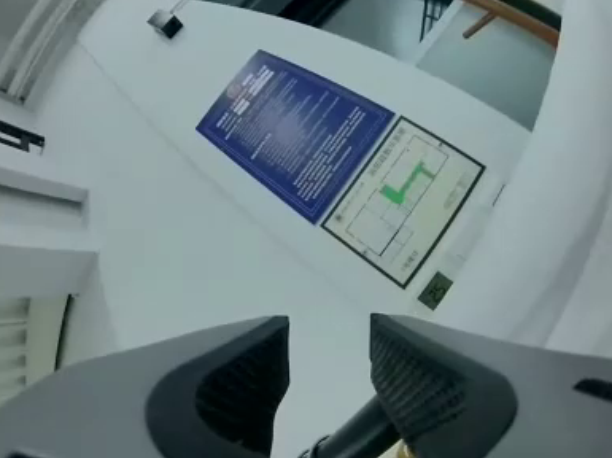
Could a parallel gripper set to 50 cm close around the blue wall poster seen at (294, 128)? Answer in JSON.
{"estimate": true}

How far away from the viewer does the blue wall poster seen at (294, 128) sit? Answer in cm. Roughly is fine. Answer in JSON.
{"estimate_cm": 55}

